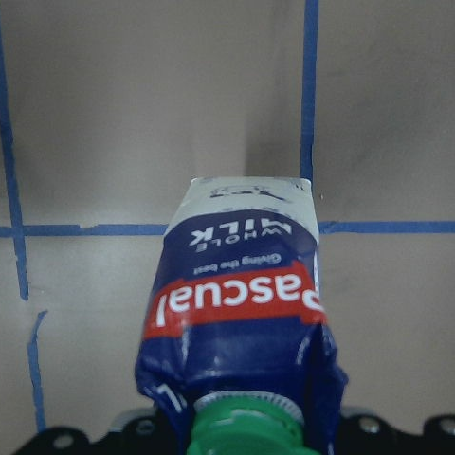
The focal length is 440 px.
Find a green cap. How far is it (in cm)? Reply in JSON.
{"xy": [234, 426], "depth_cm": 10.9}
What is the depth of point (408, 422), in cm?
40.3
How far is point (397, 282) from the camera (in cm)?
37.1
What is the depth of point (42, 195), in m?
0.37
